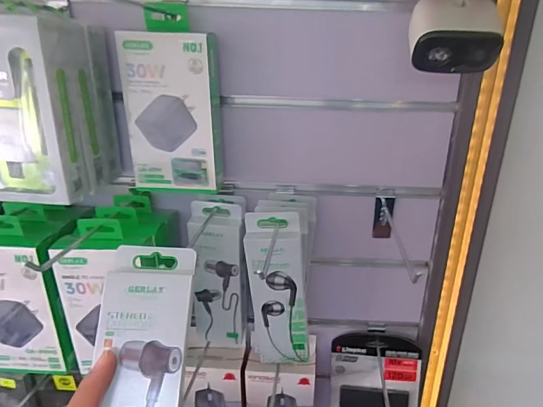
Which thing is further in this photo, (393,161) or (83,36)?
(393,161)

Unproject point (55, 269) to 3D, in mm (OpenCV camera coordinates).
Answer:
(-218, 67, 437)

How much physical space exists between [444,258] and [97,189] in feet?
1.378

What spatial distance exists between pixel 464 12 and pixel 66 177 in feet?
1.264

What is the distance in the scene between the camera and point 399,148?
0.490 meters

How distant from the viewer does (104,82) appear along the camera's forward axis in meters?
0.455

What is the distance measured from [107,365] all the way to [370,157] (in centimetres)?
37.4

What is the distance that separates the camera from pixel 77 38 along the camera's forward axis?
40.4cm

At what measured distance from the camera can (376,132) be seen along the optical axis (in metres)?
0.497

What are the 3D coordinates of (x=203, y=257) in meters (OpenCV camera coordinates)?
(-0.080, 0.065, 0.495)

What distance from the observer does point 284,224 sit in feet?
1.436

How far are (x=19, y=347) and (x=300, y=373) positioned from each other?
1.112 feet

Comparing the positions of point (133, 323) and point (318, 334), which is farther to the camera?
point (318, 334)

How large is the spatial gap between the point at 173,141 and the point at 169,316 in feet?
0.684

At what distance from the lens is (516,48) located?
1.270 ft

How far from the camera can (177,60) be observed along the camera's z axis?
40.8 cm

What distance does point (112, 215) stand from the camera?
0.463m

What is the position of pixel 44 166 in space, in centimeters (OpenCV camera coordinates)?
(-21.2, -3.5, 40.7)

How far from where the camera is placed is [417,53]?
1.087 feet

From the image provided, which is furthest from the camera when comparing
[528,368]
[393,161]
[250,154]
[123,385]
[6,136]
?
[528,368]

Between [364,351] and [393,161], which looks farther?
[364,351]

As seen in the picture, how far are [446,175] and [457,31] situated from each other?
0.191 m

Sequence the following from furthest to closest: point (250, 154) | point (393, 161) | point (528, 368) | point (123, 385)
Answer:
point (528, 368) > point (250, 154) > point (393, 161) > point (123, 385)
